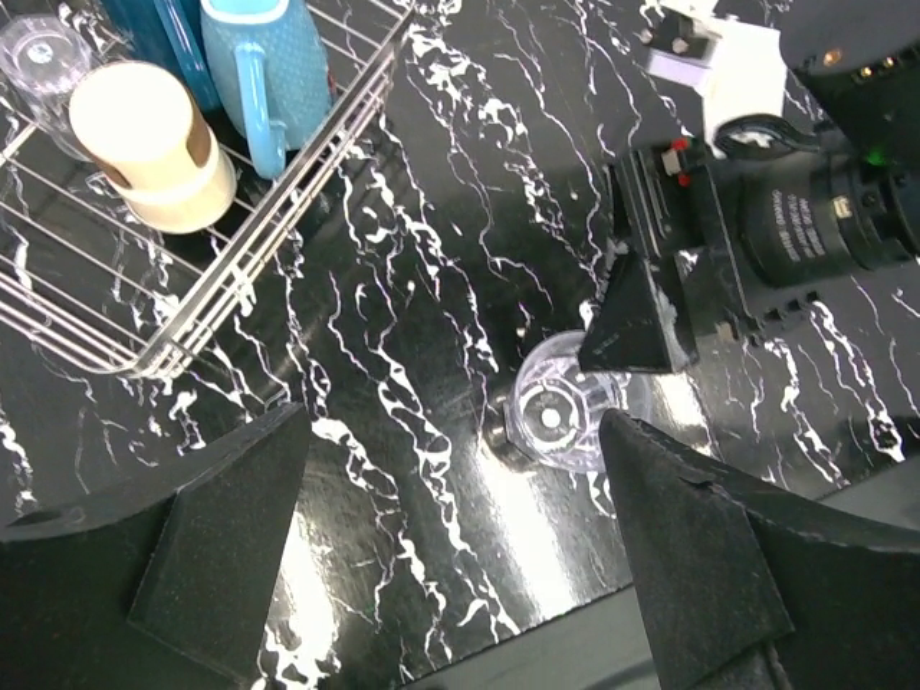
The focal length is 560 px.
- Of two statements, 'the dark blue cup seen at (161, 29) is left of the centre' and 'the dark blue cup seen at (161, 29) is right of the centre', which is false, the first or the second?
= the second
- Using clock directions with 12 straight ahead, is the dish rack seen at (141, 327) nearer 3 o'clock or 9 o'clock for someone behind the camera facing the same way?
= 9 o'clock
